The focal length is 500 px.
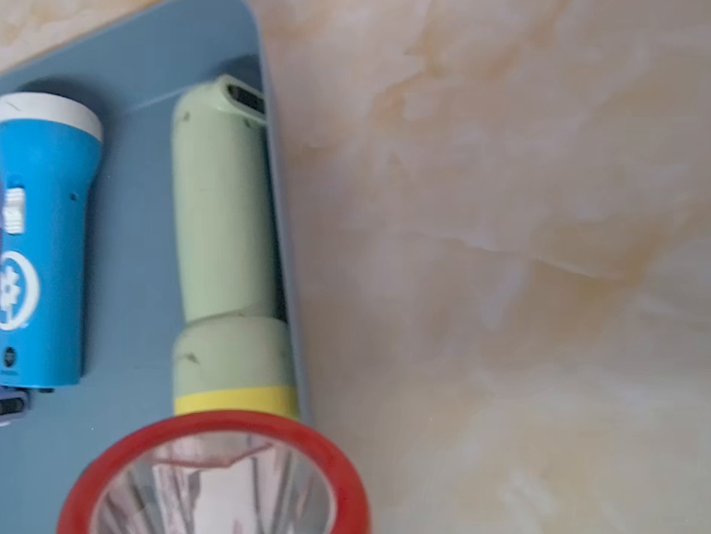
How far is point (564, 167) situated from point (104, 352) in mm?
190

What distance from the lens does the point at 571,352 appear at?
0.607ft

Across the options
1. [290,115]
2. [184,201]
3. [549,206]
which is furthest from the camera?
[290,115]

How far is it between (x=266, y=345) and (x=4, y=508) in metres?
0.16

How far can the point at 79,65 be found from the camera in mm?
199

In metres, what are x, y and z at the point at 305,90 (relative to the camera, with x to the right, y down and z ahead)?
(-0.023, -0.068, 0.218)

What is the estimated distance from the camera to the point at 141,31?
192 millimetres

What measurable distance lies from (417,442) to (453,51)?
13.5cm

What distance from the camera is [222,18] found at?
190 millimetres

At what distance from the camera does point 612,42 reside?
0.667 ft

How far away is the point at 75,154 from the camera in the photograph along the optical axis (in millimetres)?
192

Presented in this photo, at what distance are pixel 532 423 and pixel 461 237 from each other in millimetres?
63

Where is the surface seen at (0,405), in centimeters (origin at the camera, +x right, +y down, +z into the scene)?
(-15.3, 5.6, 18.5)

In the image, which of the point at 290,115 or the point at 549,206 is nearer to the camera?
the point at 549,206

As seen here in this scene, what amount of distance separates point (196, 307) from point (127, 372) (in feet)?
0.22

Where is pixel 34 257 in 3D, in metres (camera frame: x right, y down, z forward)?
(-0.131, -0.005, 0.183)

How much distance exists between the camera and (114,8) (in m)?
0.24

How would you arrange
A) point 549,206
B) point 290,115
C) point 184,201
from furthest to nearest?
1. point 290,115
2. point 549,206
3. point 184,201

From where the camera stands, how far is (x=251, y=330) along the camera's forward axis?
6.30 inches

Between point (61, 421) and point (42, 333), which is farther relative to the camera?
point (61, 421)

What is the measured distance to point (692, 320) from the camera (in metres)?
0.18

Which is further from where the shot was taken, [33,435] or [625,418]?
[33,435]

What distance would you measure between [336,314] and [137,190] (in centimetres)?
10.6
